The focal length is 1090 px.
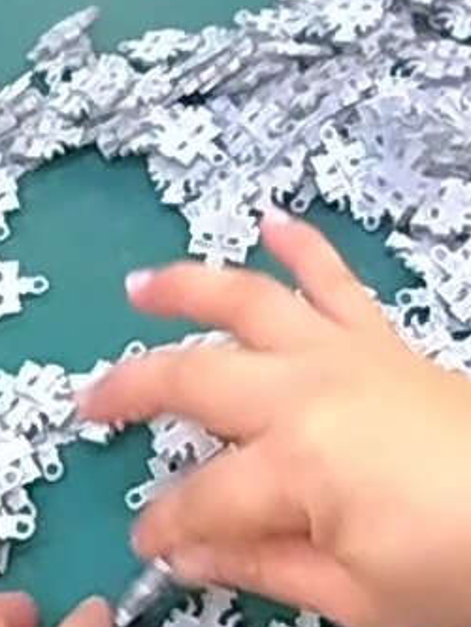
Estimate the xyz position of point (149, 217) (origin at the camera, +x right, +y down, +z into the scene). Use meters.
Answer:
(-0.034, -0.038, 0.425)

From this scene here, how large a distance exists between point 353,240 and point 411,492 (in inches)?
6.09

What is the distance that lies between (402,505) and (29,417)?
0.146 meters

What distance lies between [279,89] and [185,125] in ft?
0.132

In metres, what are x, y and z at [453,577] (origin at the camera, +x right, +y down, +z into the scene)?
(0.052, 0.063, 0.276)

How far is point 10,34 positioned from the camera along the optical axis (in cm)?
48.7

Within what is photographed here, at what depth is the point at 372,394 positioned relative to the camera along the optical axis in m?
0.294

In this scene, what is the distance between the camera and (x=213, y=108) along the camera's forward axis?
436 mm

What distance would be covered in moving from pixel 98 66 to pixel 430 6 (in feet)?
0.475

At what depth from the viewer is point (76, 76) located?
0.460 meters

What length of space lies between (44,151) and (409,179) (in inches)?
5.80

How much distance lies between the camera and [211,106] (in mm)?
437

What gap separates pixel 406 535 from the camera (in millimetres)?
274

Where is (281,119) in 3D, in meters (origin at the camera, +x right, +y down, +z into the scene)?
(0.018, -0.076, 0.425)

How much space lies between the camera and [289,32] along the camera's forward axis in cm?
44.9

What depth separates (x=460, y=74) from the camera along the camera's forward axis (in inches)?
16.91

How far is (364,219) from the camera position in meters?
0.413

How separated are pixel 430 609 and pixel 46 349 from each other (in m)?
0.171
